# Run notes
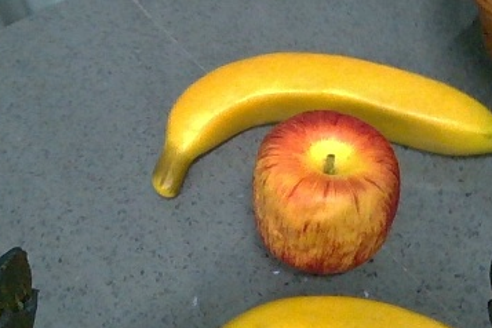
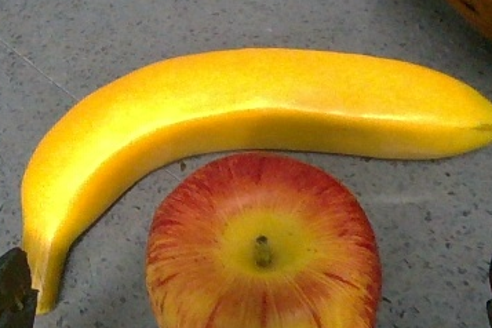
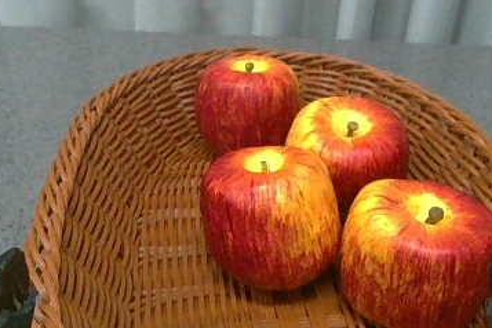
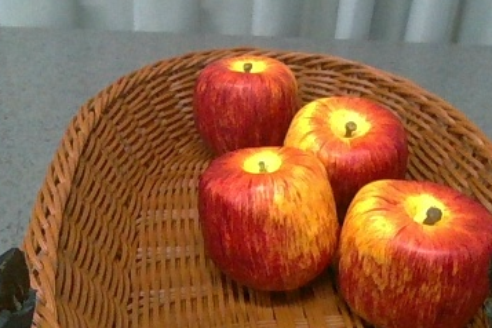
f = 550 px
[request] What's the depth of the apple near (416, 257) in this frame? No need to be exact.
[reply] ~23cm.
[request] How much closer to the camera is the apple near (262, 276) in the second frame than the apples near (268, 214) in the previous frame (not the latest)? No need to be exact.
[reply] 11cm.
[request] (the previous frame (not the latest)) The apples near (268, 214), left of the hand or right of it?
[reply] Right.
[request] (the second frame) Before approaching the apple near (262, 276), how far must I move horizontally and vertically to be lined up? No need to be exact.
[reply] Right by 1cm, down by 3cm.
